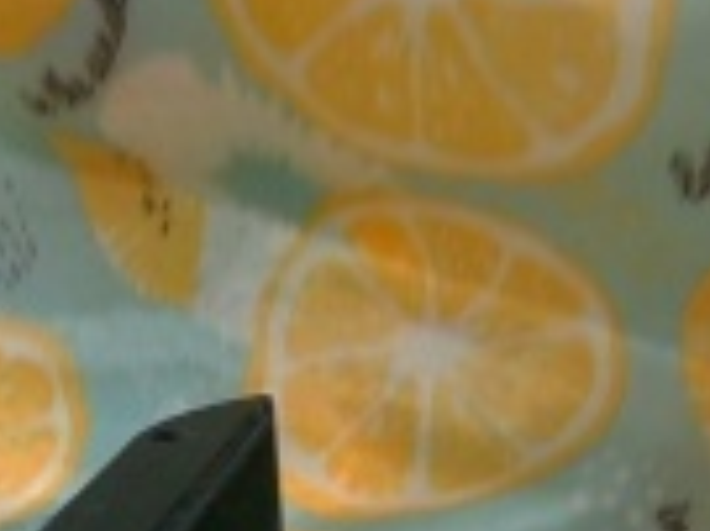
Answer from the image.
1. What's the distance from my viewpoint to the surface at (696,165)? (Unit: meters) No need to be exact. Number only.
0.12
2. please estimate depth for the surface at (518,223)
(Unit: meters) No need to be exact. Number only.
0.14
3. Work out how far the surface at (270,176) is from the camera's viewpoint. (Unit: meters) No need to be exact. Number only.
0.15
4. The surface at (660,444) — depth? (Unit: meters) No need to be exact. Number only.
0.13
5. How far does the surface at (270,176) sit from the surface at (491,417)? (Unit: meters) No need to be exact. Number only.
0.04
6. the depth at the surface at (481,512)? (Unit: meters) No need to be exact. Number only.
0.14
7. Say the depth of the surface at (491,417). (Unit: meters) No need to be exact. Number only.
0.14
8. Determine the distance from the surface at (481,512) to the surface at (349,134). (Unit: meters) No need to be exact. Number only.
0.05
